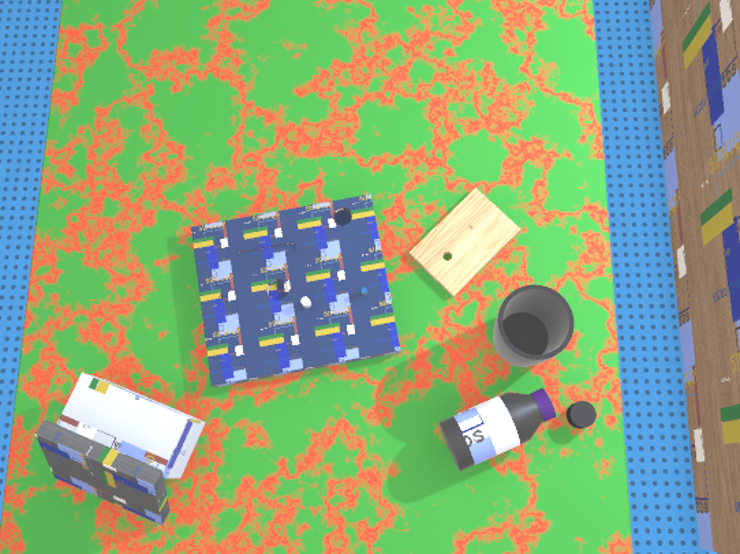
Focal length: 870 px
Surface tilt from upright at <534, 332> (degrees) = 90 deg
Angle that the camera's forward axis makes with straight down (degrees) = 13 deg
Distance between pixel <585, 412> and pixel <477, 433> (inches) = 4.4 in
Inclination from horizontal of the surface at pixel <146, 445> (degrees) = 0 deg
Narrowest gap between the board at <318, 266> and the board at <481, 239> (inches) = 1.1 in
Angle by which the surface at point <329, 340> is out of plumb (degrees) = 90 deg
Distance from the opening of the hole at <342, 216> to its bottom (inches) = 0.7 in
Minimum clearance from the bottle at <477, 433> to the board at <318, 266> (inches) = 3.1 in
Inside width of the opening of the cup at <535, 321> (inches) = 2.4 in
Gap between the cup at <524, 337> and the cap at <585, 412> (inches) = 1.9 in
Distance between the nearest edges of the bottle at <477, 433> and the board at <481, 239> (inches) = 4.4 in
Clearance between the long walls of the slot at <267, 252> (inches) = 0.4 in
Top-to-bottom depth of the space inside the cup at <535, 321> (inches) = 3.6 in
